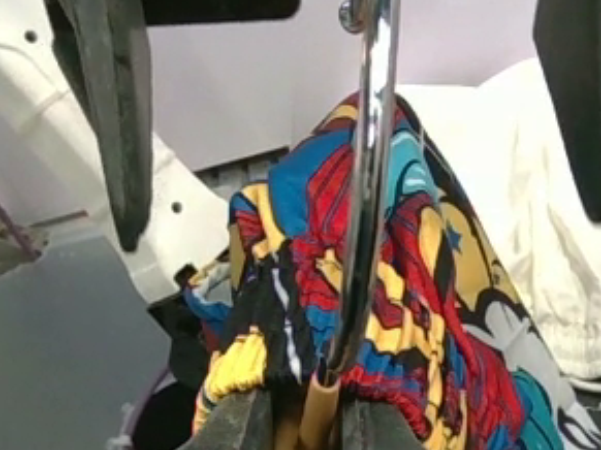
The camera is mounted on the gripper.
Operator: What distance separates the spot at column 329, row 75 from the camera?
Robot: ~32.6 inches
Operator: How far away from the viewer does the spot at column 174, row 93 sit?
Robot: ~32.7 inches
Operator: distance from camera to the spot at column 124, row 234?
Robot: ~6.7 inches
